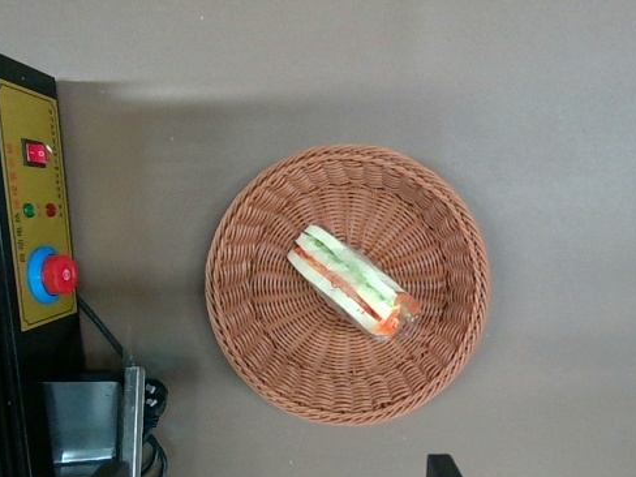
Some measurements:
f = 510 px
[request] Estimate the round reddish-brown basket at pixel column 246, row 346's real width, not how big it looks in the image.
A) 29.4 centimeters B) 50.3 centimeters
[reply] A) 29.4 centimeters
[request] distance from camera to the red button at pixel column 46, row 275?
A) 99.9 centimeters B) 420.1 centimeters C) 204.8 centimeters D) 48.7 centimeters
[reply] D) 48.7 centimeters
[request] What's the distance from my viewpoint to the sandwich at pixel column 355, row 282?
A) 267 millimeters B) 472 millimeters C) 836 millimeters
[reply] B) 472 millimeters
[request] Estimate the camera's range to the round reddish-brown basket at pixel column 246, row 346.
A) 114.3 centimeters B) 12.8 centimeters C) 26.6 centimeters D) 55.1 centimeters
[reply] D) 55.1 centimeters
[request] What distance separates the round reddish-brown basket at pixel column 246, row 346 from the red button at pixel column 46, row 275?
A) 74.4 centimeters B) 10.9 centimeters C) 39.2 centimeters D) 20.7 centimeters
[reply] D) 20.7 centimeters
